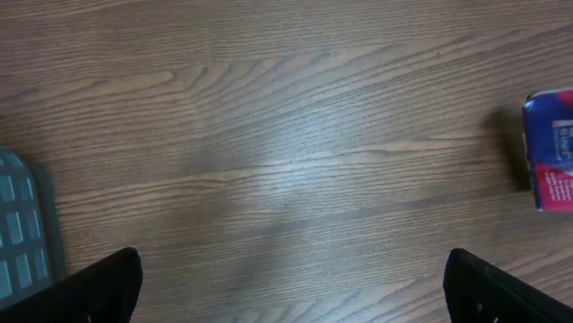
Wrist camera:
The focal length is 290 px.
- lateral correction for the red-and-blue packet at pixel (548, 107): Right: 26.7 centimeters
- the red-and-blue packet distance from lens: 29.6 centimeters
